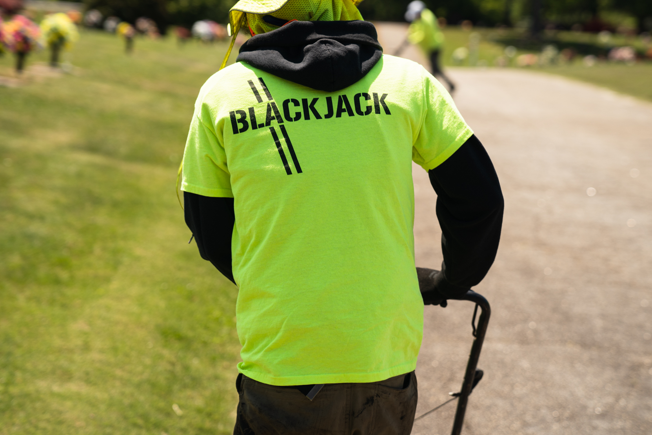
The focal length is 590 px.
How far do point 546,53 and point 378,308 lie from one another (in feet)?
100

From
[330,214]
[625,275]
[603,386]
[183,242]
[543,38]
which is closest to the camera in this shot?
[330,214]

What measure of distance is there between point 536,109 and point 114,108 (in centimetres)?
889

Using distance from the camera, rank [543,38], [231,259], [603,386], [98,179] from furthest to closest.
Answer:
[543,38]
[98,179]
[603,386]
[231,259]

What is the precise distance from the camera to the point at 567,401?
3.46 metres

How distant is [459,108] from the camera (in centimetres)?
1216

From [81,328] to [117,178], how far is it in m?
3.81

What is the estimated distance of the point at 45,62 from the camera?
15726 mm

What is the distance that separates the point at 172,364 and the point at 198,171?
2.60 meters

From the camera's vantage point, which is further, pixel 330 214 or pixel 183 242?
pixel 183 242

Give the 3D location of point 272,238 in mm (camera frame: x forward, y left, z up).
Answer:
(1544, 141, -56)

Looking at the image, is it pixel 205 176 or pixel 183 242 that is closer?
pixel 205 176

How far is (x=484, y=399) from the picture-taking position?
3497 mm

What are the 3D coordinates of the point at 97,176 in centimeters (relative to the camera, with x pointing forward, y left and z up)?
(767, 298, 54)

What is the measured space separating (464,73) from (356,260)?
2072 cm

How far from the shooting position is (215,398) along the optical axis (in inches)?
141

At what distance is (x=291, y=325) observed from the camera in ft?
5.05

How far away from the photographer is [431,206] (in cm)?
690

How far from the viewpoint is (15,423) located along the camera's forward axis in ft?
10.7

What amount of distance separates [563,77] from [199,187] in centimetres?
2068

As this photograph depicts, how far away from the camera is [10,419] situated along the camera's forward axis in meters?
3.28

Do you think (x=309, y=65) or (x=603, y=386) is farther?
(x=603, y=386)

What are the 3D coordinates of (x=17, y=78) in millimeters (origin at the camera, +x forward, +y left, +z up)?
(12473, 6549, 2943)
